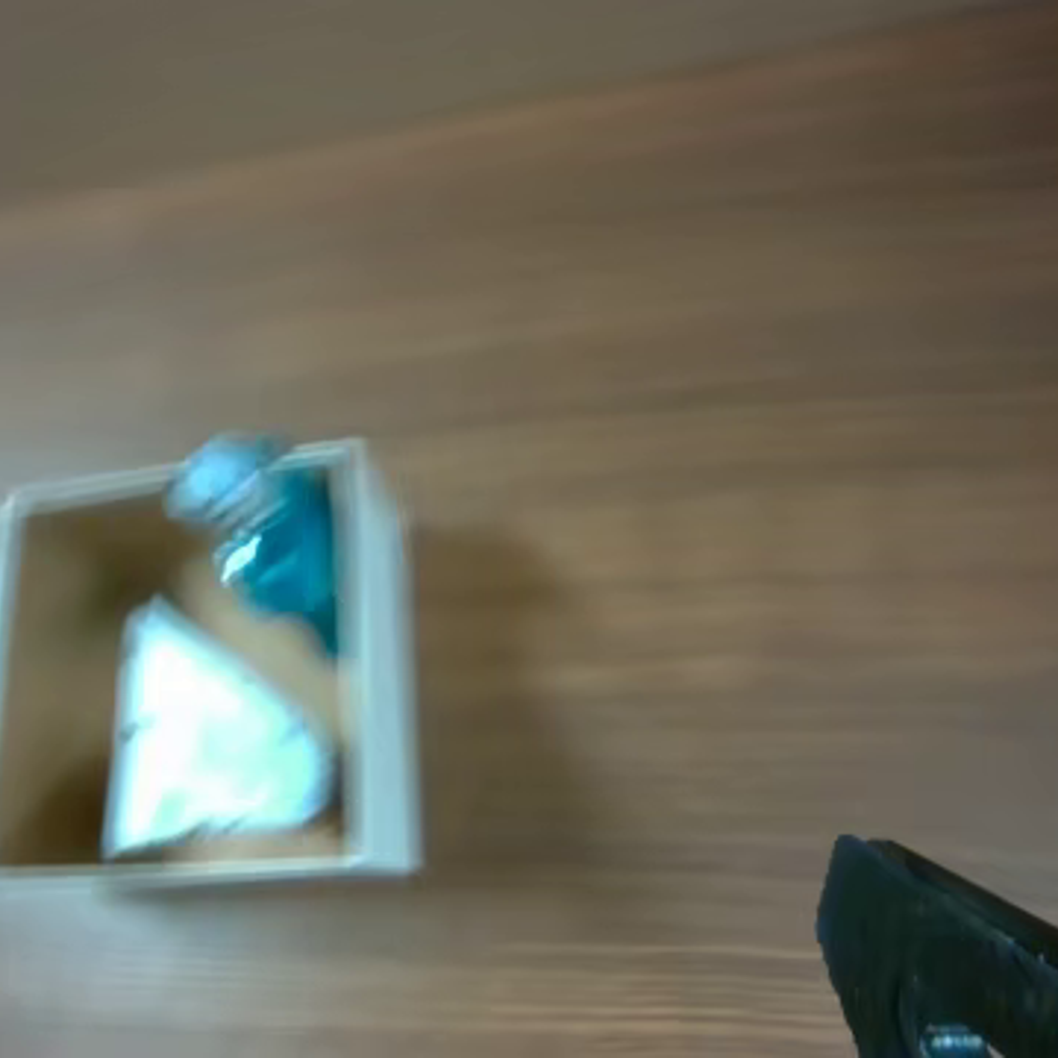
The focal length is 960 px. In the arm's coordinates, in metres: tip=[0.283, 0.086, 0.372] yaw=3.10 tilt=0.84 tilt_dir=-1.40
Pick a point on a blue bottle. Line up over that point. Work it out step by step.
Blue bottle: pixel (242, 495)
Going straight down, the gripper lands at: (585, 901)
Offset right in the image: about -0.111 m
Offset up in the image: about 0.146 m
Image right, in the arm's axes = (cos(yaw), sin(yaw)) = (cos(3.10), sin(3.10)) = (-0.999, 0.042)
Image up, in the arm's axes = (-sin(yaw), cos(yaw)) = (-0.042, -0.999)
Move = offset right * image right + offset up * image up = -0.111 * (-0.999, 0.042) + 0.146 * (-0.042, -0.999) = (0.105, -0.151) m
Goal = tip + move = (0.283, 0.086) + (0.105, -0.151) = (0.388, -0.065) m
Distance to move = sqrt(0.105^2 + (-0.151)^2) = 0.184 m
Already lined up (within 0.02 m)? 0.184 >= 0.02, so no
